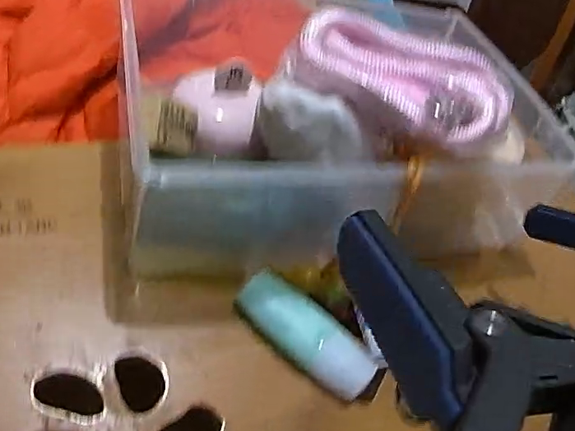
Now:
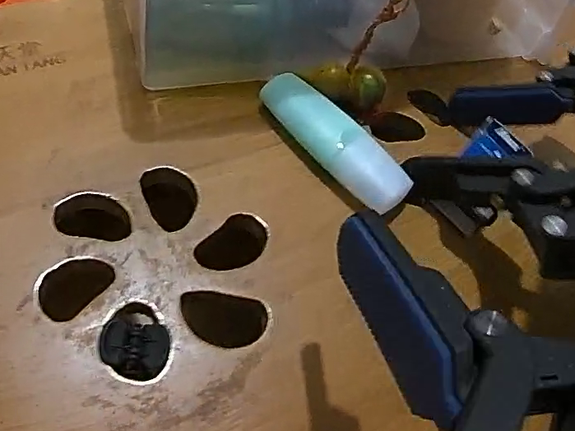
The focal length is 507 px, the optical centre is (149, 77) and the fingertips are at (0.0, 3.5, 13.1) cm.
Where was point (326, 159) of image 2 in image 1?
[298, 355]
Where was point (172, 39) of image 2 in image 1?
[162, 227]
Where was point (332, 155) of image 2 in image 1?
[306, 353]
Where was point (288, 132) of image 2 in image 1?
[261, 331]
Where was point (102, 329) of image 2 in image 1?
out of view
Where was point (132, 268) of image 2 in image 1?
out of view
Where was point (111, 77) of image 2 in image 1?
[99, 253]
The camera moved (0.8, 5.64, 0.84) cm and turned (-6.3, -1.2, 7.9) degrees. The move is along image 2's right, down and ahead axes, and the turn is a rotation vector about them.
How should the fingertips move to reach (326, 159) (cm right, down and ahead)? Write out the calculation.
In image 1: (298, 355)
Lens distortion: too large to triangulate
Estimated depth ≈ 17.9 cm
Right of the camera ≈ 6.6 cm
Down from the camera ≈ 3.1 cm
From the fingertips = (right, down, depth) - fingertips = (6.6, 3.1, 17.9) - (0.0, 3.5, 13.1) = (6.6, -0.4, 4.8) cm
Between the fingers? no
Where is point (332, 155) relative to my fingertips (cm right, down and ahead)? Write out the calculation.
In image 1: (306, 353)
Lens distortion: too large to triangulate
Estimated depth ≈ 17.7 cm
Right of the camera ≈ 6.8 cm
Down from the camera ≈ 2.9 cm
From the fingertips = (right, down, depth) - fingertips = (6.8, 2.9, 17.7) - (0.0, 3.5, 13.1) = (6.8, -0.6, 4.6) cm
Between the fingers? no
